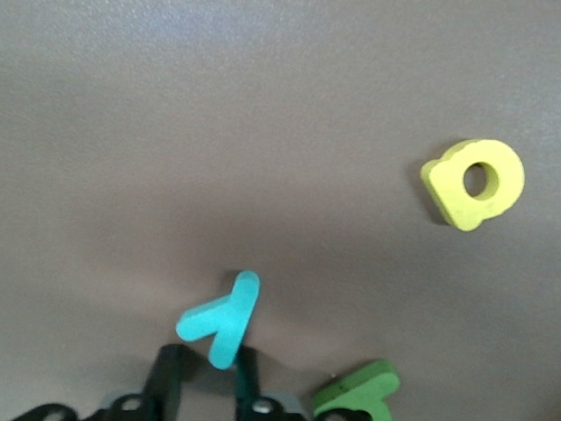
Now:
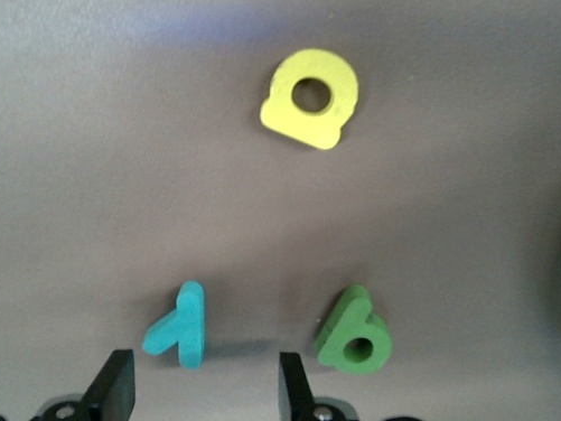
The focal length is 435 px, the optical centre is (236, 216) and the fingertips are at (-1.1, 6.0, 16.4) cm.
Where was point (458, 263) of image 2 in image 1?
[480, 392]
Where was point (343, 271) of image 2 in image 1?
[386, 342]
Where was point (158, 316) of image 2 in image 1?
[207, 298]
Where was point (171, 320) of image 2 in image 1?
[220, 306]
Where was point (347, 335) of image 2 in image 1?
[358, 402]
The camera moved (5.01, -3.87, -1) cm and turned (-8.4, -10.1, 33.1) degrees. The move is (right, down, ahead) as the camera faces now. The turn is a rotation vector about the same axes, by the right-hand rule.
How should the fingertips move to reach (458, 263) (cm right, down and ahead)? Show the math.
Match in image 1: (480, 392)
Lens distortion: small
Without the rotation = (480, 392) rotated by (8.4, 10.1, -33.1) degrees = (630, 144)
Parallax in x = 630 − 458 = 172 px
Pixels from centre = 630 − 236 = 394 px
Depth = (focal length × move right − pixels from centre × move ahead) / parallax = (435 × 5.01 − 394 × (-1)) / 172 = (2179.35 − (-394)) / 172 = 2573.35 / 172 = 15.0 cm
Right of the camera = (x − centre x) × depth / focal length = (458 − 236) × 15.0 / 435 = 7.7 cm
Down from the camera = (y − centre y) × depth / focal length = (263 − 216) × 15.0 / 435 = 1.6 cm
Offset = (right, down, depth) − fingertips = (7.7, 1.6, 15.0) − (-1.1, 6.0, 16.4) = (8.8, -4.4, -1.4) cm
Would the fingertips close on that exact spot? no
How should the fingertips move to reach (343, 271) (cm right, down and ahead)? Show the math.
Match in image 1: (386, 342)
Lens distortion: small
Without the rotation = (386, 342) rotated by (8.4, 10.1, -33.1) degrees = (502, 156)
Parallax in x = 502 − 343 = 159 px
Pixels from centre = 502 − 236 = 266 px
Depth = (focal length × move right − pixels from centre × move ahead) / parallax = (435 × 5.01 − 266 × (-1)) / 159 = (2179.35 − (-266)) / 159 = 2445.35 / 159 = 15.4 cm
Right of the camera = (x − centre x) × depth / focal length = (343 − 236) × 15.4 / 435 = 3.8 cm
Down from the camera = (y − centre y) × depth / focal length = (271 − 216) × 15.4 / 435 = 1.9 cm
Offset = (right, down, depth) − fingertips = (3.8, 1.9, 15.4) − (-1.1, 6.0, 16.4) = (4.9, -4.1, -1.0) cm
Would the fingertips close on that exact spot? no
